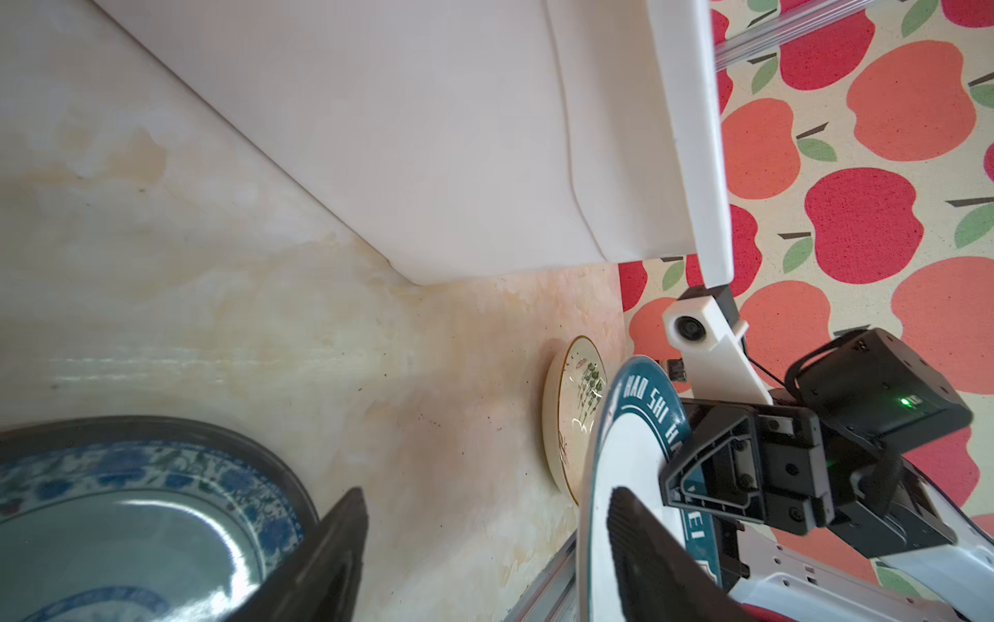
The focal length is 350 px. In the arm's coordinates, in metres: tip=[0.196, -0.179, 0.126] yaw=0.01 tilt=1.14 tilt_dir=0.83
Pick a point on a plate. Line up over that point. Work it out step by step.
Plate: at (574, 379)
Spot straight below the gripper: (490, 501)
Offset right in the picture ≈ 0.349 m
Offset up in the picture ≈ 0.052 m
Picture right, in the arm's axes = (cos(yaw), sin(yaw)) = (cos(0.01), sin(0.01)) = (1.000, 0.010)
Picture up, in the arm's axes = (-sin(yaw), cos(yaw)) = (-0.010, 1.000)
Move = offset right · picture right + offset up · picture up = 0.349 · (1.000, 0.010) + 0.052 · (-0.010, 1.000) = (0.348, 0.055) m
New position = tip + move = (0.196, -0.179) + (0.348, 0.055) = (0.544, -0.124) m
Distance to move = √(0.348² + 0.055²) = 0.352 m
Lined up before the move (within 0.02 m)? 0.352 ≥ 0.02, so no
